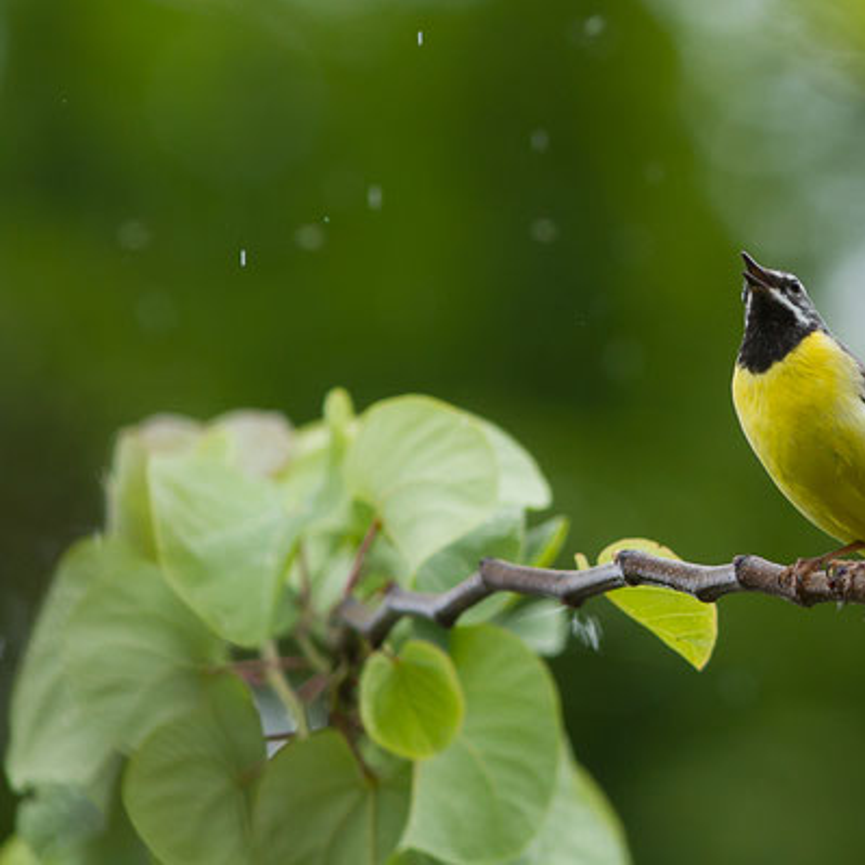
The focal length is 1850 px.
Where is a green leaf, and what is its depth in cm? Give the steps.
Position in the image: (133, 649)
Edges: (120, 543), (141, 738)
Apparent size = sqrt((141 - 120)^2 + (738 - 543)^2) = 196 px
Actual size ≈ 4.7 cm
Depth = focal length * actual size / apparent size = 1850 * 4.7 / 196 = 44.4 cm
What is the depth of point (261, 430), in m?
0.516
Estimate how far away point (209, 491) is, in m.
0.446
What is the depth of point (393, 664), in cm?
40.7
